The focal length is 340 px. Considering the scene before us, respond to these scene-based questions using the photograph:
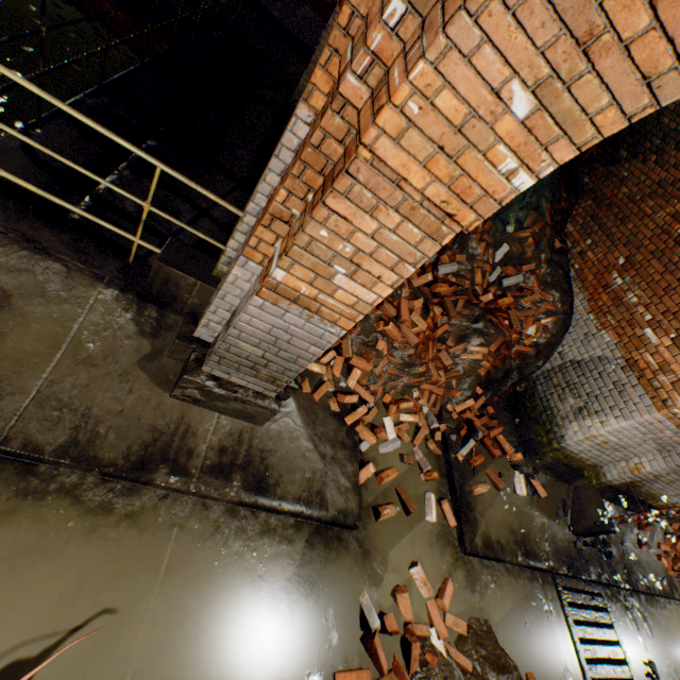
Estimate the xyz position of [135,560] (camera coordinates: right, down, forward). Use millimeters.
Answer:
(-1418, 1529, 2357)

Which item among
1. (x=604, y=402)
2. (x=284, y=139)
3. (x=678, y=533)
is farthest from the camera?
(x=678, y=533)

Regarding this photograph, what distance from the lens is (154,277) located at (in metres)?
2.77

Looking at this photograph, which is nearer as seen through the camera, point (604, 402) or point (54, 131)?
point (54, 131)

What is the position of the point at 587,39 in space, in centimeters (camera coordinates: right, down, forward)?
(75, -91, 103)

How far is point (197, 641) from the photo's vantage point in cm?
233

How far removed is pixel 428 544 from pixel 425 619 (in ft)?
2.32

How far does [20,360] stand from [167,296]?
1.07 metres

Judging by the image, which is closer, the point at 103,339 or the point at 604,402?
the point at 103,339

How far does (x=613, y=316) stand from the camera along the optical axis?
5.20 metres

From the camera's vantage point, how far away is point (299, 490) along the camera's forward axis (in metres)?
3.20

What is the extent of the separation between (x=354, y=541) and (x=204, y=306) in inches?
107

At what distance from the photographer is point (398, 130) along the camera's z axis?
54.0 inches

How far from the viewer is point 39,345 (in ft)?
8.24

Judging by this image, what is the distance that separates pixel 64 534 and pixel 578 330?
676 cm

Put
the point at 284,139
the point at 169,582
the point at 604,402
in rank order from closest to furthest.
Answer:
the point at 284,139, the point at 169,582, the point at 604,402

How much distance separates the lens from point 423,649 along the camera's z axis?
10.5 feet

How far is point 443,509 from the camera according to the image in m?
4.31

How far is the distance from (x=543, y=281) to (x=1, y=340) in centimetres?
674

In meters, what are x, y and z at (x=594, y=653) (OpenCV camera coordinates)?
(3.45, 4.25, 4.61)

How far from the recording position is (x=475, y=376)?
5.26 m

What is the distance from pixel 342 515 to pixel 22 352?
2967 mm
